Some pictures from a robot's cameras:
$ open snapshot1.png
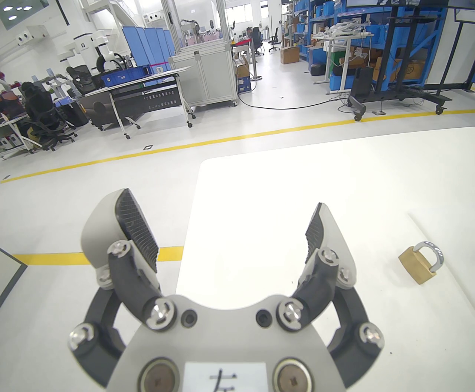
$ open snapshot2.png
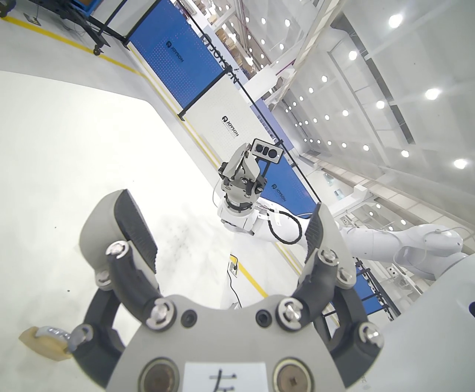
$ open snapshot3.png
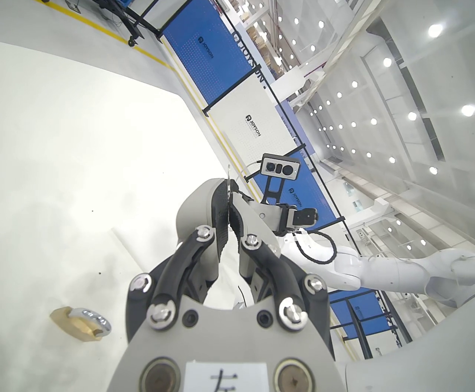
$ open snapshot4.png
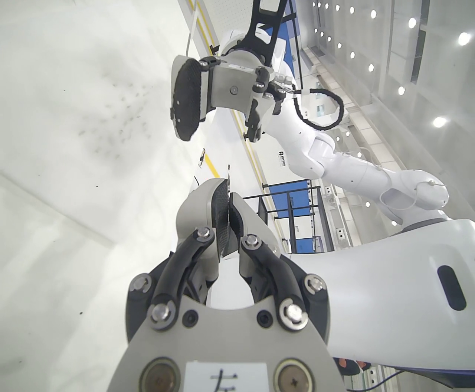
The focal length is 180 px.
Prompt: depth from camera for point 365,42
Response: The camera is 4.41 m from point 365,42.

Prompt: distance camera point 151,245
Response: Looks like 0.25 m.

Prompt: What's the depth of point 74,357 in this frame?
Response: I'd say 0.14 m.

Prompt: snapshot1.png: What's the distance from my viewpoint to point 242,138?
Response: Roughly 2.08 m.

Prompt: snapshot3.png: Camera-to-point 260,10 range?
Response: Roughly 5.26 m from the viewpoint.

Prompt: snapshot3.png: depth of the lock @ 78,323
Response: The camera is 0.15 m from the lock @ 78,323.

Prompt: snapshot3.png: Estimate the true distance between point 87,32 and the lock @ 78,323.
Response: The distance is about 2.28 m.

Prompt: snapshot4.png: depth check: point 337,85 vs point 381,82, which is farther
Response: The more distant is point 337,85.

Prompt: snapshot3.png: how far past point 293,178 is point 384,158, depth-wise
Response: 5.43 m behind.

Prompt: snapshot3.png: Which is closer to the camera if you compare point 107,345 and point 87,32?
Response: Point 107,345 is nearer the lens.

